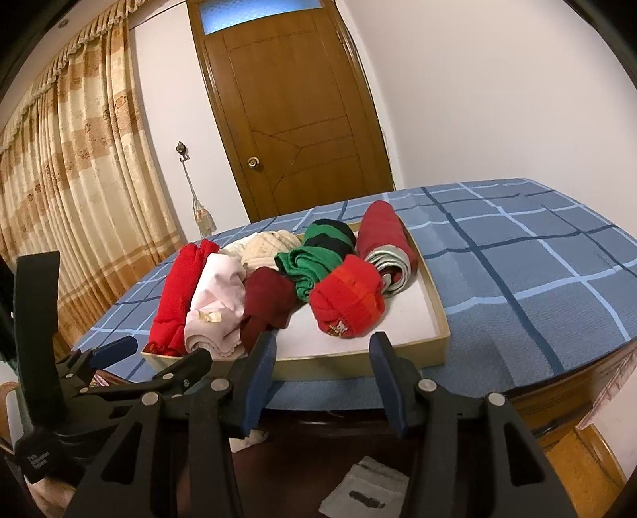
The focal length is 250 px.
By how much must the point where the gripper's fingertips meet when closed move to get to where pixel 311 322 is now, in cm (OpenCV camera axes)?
(-0.9, 0.9, 10.4)

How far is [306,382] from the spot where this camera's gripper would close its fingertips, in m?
0.066

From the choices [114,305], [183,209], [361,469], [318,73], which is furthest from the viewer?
[183,209]

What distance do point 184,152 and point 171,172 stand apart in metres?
0.148

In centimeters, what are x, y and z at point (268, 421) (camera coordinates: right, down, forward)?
(-3.8, 10.9, 15.7)

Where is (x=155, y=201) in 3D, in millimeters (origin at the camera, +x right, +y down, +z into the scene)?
(-985, -438, 1179)

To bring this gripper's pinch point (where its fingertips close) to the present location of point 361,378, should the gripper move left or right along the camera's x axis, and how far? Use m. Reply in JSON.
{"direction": "right", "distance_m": 0.029}

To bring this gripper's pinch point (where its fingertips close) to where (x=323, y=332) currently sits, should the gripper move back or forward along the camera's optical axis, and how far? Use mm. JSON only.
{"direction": "forward", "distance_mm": 70}

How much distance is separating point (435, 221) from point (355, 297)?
0.255m

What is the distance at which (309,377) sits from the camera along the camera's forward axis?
174 mm

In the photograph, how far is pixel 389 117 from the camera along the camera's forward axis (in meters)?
1.107

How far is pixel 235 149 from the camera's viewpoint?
119.6 cm

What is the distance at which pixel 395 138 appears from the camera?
1173 millimetres

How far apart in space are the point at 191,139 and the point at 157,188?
0.356 meters

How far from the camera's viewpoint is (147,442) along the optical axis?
44 mm

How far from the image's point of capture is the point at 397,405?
71 millimetres

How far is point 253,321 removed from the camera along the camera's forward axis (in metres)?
0.230

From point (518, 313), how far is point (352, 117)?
1.342 meters

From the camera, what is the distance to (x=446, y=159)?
0.798 meters

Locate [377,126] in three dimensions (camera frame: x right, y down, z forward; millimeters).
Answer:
(327, -844, 1179)

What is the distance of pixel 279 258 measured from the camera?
257 millimetres

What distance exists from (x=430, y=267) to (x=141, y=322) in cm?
47.4

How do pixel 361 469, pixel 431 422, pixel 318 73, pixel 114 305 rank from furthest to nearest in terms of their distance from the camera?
pixel 318 73 > pixel 114 305 > pixel 361 469 > pixel 431 422

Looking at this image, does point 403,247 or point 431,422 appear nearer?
point 431,422

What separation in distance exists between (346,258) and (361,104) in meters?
1.291

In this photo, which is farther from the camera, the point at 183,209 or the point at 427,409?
the point at 183,209
